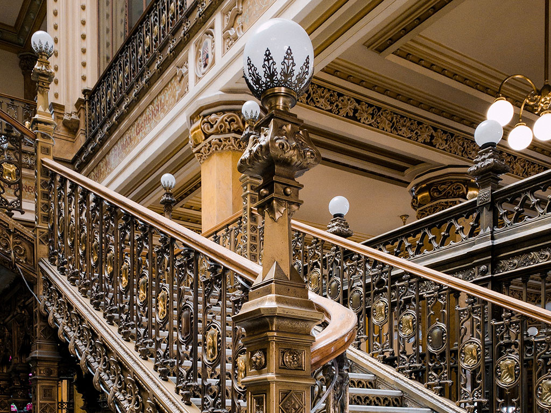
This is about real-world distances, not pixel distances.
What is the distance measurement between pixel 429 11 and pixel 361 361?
13.6 feet

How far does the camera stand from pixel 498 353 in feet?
14.1

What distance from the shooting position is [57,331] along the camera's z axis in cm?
422

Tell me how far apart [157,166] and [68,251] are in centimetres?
568

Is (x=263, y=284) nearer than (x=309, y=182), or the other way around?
(x=263, y=284)

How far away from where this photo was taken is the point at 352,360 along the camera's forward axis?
15.9 feet

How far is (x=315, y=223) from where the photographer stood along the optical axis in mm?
14977

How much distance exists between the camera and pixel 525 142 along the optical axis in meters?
6.30

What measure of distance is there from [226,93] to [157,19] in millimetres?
2825

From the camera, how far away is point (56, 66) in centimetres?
1292

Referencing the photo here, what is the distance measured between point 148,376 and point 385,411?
5.02 ft

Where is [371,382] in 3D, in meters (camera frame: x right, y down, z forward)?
(0.71, 1.31, 4.53)

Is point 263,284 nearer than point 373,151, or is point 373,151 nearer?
point 263,284

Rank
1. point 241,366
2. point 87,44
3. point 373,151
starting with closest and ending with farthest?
point 241,366 → point 373,151 → point 87,44

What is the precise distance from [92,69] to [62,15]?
52.2 inches

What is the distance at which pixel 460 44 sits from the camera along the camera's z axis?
26.1 ft

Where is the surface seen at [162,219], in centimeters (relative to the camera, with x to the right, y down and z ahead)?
(-58, 7, 315)

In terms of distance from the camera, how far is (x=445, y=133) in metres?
9.69

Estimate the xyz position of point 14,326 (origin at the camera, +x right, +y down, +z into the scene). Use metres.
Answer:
(-1.97, 0.91, 4.59)

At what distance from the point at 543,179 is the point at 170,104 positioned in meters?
5.18

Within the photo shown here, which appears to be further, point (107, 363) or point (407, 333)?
point (407, 333)

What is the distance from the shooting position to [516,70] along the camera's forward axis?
28.9 feet

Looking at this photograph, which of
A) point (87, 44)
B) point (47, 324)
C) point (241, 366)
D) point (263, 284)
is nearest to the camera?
point (263, 284)
